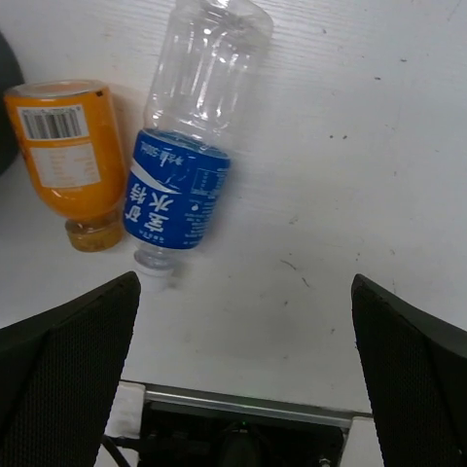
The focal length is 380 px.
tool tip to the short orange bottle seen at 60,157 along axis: 10.5 cm
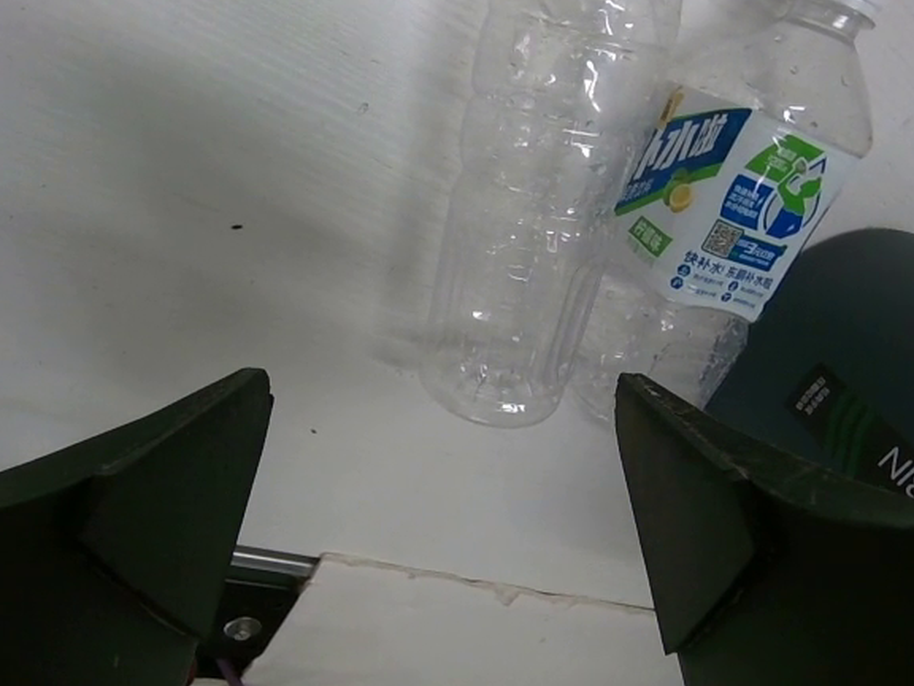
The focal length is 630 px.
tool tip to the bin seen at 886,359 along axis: 6.8 cm
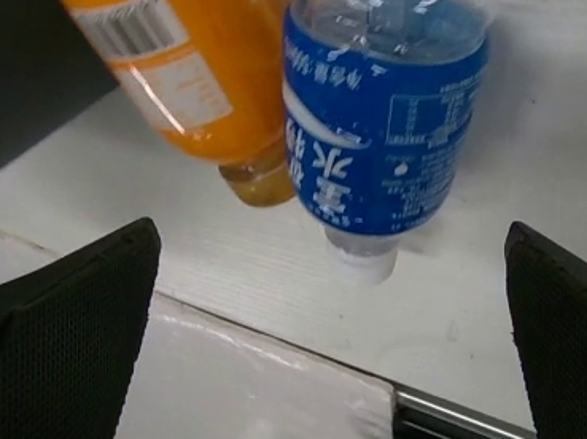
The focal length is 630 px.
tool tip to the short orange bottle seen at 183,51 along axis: 7.5 cm
